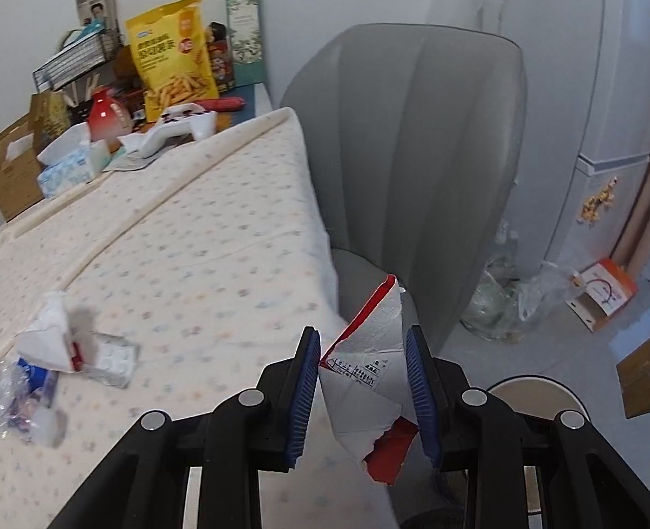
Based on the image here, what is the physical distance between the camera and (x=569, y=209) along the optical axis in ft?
2.477

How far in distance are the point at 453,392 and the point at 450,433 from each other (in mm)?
15

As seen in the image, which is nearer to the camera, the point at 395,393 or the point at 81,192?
the point at 395,393

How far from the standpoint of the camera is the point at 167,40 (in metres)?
0.573

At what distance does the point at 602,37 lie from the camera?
0.422 metres

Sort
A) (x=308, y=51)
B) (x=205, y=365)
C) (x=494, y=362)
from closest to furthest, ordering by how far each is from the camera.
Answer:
(x=205, y=365) → (x=308, y=51) → (x=494, y=362)

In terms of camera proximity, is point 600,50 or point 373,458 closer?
point 373,458

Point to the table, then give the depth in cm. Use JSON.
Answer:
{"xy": [209, 252], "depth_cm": 29.6}

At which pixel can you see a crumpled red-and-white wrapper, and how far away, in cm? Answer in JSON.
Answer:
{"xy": [368, 382], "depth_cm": 11.1}

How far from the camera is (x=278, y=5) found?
28.60 inches

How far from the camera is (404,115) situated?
50.5 centimetres

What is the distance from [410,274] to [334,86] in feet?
1.247

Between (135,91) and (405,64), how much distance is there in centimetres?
73.3

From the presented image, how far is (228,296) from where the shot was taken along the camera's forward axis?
0.834 ft

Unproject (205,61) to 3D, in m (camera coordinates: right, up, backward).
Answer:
(-0.298, 0.475, -0.651)

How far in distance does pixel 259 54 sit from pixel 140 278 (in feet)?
2.482

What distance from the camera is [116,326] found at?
24.4 cm

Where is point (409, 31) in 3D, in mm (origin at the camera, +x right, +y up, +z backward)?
(137, 407, -464)

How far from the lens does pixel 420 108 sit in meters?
0.470
